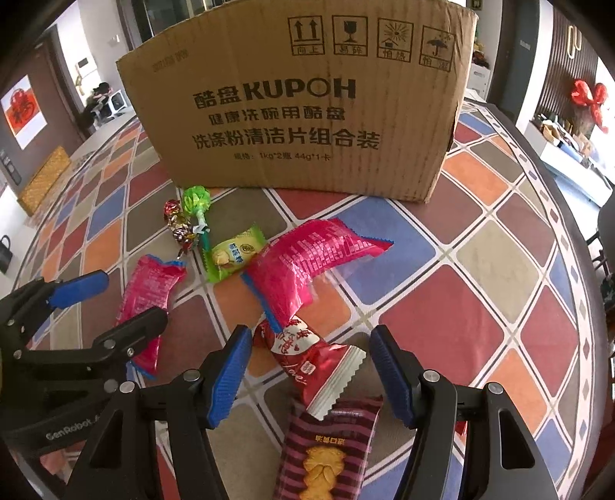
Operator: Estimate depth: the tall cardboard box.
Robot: ~4.1 in.
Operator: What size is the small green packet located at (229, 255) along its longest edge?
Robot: ~1.7 in.
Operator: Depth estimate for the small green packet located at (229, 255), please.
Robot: ~5.5 in.
